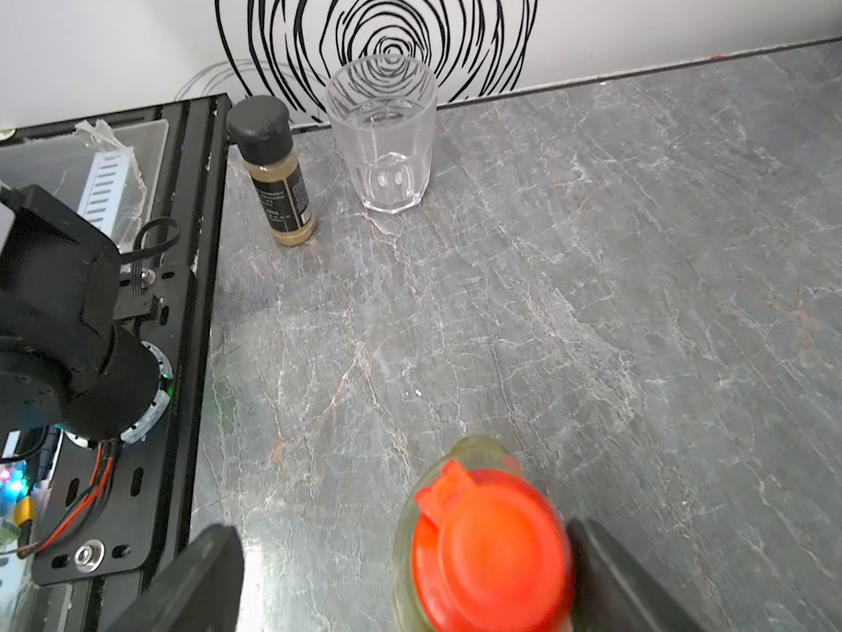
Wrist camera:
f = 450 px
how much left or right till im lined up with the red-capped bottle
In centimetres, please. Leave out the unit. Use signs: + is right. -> 1.3
